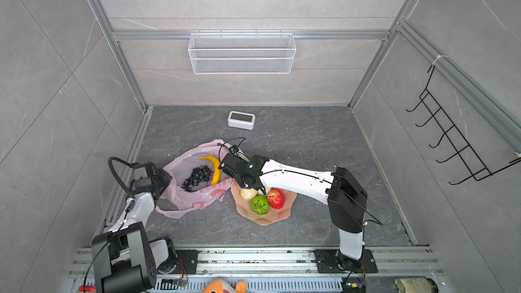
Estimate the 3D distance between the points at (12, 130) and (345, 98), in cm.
138.1
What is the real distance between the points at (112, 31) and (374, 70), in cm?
120.4
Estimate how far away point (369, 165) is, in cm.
99.9
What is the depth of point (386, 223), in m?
0.84
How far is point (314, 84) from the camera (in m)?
1.16
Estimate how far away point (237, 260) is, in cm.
76.1
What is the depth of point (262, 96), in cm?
121.9
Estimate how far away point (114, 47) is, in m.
0.96
